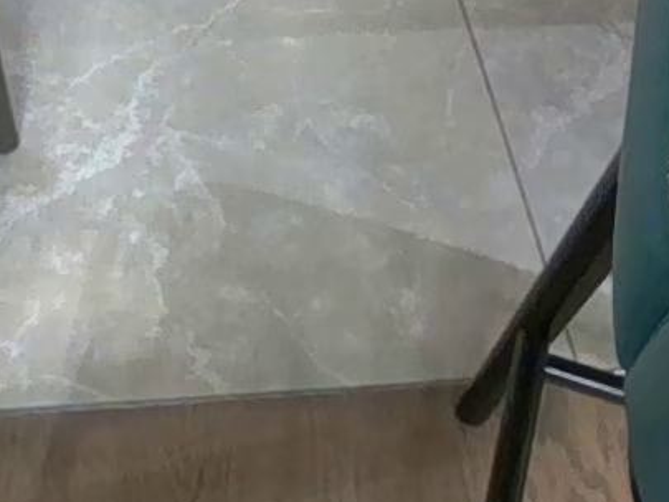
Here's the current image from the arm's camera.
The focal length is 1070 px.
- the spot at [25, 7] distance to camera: 114.0 cm
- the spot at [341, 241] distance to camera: 99.8 cm
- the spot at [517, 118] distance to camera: 111.1 cm
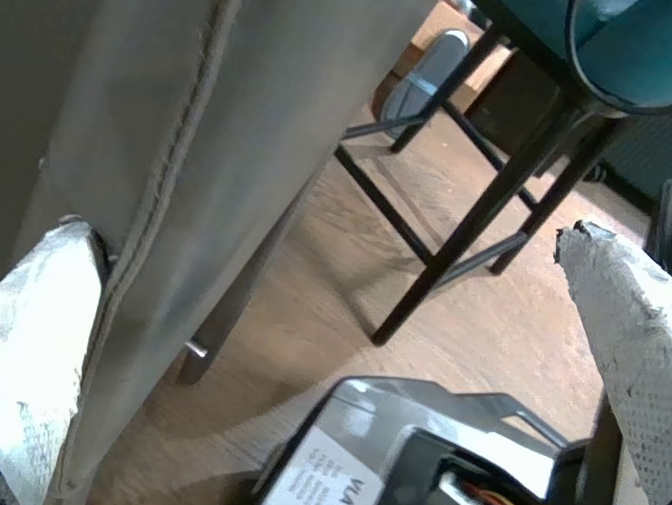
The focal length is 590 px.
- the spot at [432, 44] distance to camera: 141.6 cm
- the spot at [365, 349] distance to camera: 106.9 cm
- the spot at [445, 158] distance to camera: 161.1 cm
